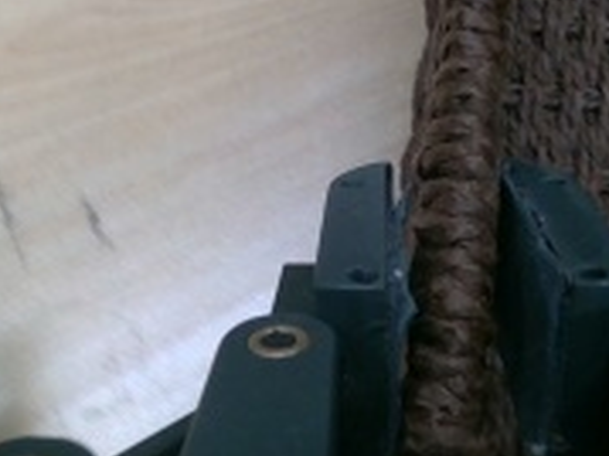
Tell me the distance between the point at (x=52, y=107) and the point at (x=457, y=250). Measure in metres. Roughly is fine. approx 0.16 metres
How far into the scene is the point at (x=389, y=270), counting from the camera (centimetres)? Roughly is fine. Looks like 8 centimetres.
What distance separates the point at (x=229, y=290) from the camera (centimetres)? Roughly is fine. Its depth is about 20 centimetres.
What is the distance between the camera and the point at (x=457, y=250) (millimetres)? 93 millimetres or so.
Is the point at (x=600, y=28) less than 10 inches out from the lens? yes
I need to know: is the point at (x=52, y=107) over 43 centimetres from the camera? no
